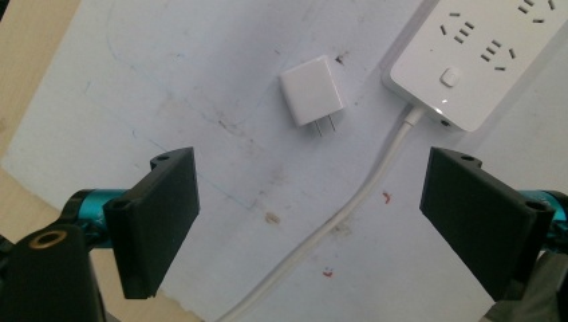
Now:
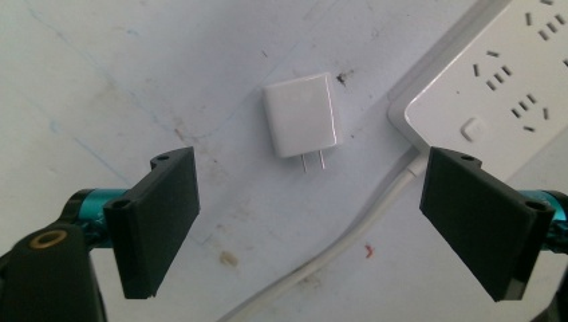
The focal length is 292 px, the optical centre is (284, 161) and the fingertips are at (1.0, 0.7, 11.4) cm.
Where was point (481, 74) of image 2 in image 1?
[448, 32]
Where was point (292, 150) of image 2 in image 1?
[307, 119]
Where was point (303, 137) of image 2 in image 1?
[314, 107]
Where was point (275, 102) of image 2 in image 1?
[288, 85]
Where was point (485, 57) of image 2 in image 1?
[449, 18]
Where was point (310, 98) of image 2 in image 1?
[314, 77]
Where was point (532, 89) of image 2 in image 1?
[495, 35]
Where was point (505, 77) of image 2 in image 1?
[469, 30]
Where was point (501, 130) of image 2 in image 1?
[475, 74]
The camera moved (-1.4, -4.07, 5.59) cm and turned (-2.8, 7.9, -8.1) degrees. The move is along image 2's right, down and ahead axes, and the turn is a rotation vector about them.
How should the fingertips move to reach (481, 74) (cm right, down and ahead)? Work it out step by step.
In image 1: (448, 32)
Lens distortion: small
Corrected for the turn = (448, 32) rotated by (2.8, -7.9, 8.1) degrees = (418, 45)
Shift in x = 418 - 481 = -63 px
Pixels from centre = 418 - 284 = 134 px
Depth = (focal length * move right - pixels from centre * move ahead) / shift = (292 * (-1.4) - 134 * 5.59) / (-63) = (-408.8 - 749.06) / (-63) = -1157.86 / (-63) = 18.4 cm
Right of the camera: about 12.6 cm
Down from the camera: about -5.5 cm
From the fingertips = (right, down, depth) - fingertips = (12.6, -5.5, 18.4) - (1.0, 0.7, 11.4) = (11.6, -6.2, 7.0) cm
Between the fingers? no
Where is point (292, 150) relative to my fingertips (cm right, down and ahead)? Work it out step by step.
In image 1: (307, 119)
Lens distortion: small
Corrected for the turn = (307, 119) rotated by (2.8, -7.9, 8.1) degrees = (274, 105)
Shift in y = 105 - 150 = -45 px
Pixels from centre = 105 - 161 = -56 px
Depth = (focal length * move down - pixels from centre * move ahead) / shift = (292 * (-4.07) - (-56) * 5.59) / (-45) = (-1188.44 - (-313.04)) / (-45) = -875.4 / (-45) = 19.5 cm
Right of the camera = (x - centre x) * depth / focal length = (292 - 284) * 19.5 / 292 = 0.5 cm
Down from the camera = (y - centre y) * depth / focal length = (150 - 161) * 19.5 / 292 = -0.7 cm
From the fingertips = (right, down, depth) - fingertips = (0.5, -0.7, 19.5) - (1.0, 0.7, 11.4) = (-0.5, -1.4, 8.1) cm
Between the fingers? no
